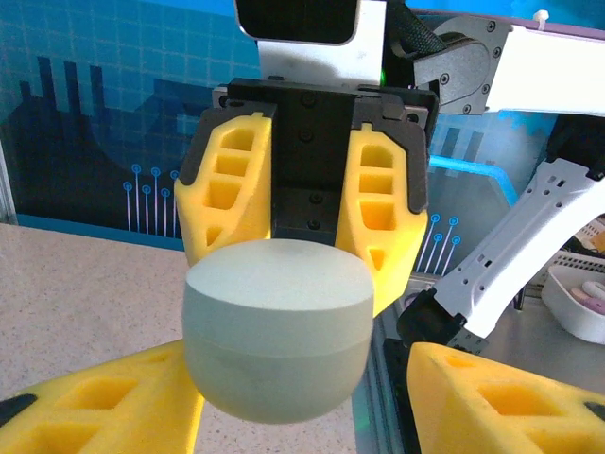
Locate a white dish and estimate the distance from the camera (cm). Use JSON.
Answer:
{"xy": [567, 306], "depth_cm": 64.6}

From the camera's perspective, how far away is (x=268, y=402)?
65 mm

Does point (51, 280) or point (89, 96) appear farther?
point (89, 96)

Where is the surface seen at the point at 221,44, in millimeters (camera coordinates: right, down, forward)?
(-129, -290, 584)

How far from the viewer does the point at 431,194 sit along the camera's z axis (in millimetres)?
680

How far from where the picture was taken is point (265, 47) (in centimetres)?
14.4

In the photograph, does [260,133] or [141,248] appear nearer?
[260,133]

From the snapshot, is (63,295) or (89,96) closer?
(63,295)

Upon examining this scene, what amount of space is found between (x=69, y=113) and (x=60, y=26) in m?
0.137

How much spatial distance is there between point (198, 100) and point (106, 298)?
35.0 centimetres

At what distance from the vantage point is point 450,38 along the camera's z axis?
8.52 inches

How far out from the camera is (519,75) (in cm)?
25.1

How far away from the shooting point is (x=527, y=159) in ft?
2.121

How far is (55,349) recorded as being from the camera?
455 mm

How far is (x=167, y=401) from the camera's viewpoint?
0.067 metres

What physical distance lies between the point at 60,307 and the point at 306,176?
51.5 cm

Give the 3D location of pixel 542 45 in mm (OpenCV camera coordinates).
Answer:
(163, -123, 247)

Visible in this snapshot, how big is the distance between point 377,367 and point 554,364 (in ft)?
0.993
